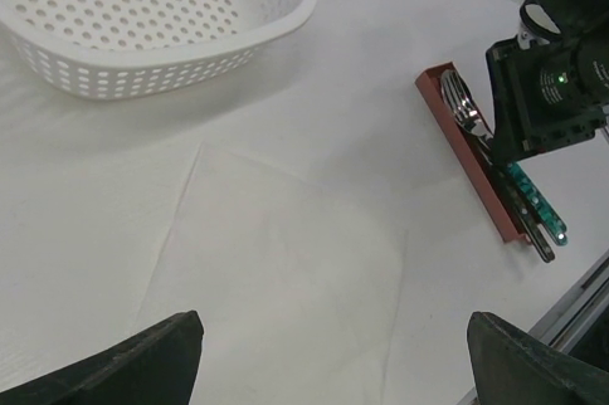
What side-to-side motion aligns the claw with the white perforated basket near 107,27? 18.4 centimeters left.
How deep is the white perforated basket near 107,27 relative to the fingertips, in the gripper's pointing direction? About 30.2 centimeters, forward only.
